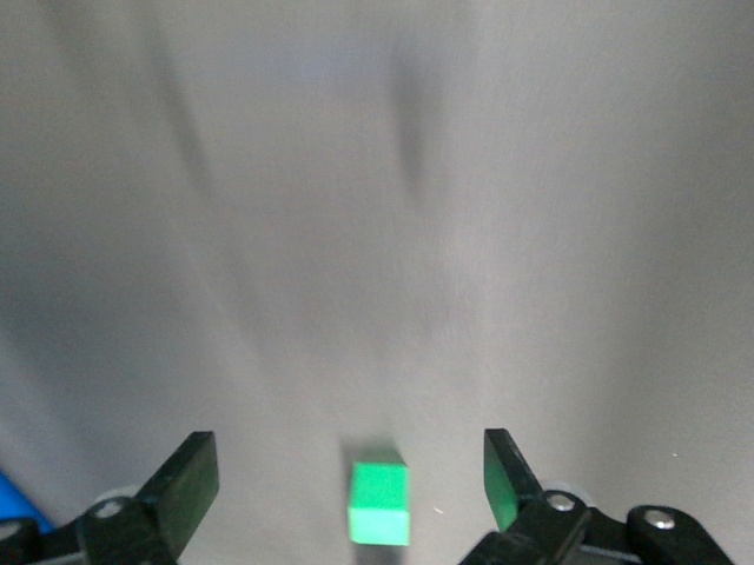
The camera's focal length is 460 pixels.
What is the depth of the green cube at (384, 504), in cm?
29.3
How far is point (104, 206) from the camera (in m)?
0.23
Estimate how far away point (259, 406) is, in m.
0.29
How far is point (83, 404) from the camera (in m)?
0.30
